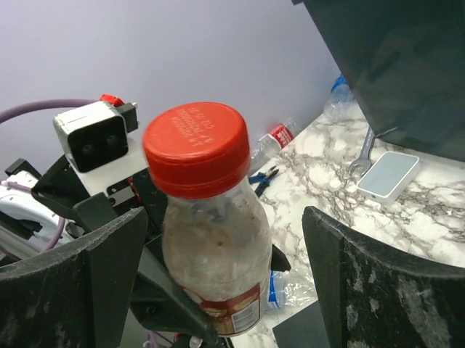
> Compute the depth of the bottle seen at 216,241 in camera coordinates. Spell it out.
five inches
